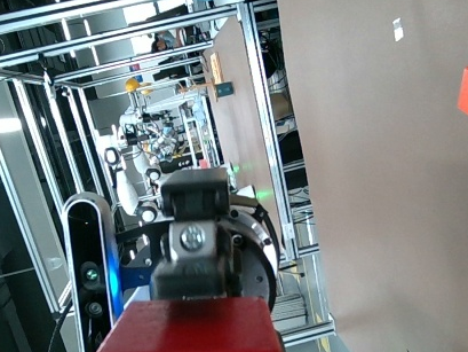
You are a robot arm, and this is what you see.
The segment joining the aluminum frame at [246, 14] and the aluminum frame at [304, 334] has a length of 128.1 centimetres.
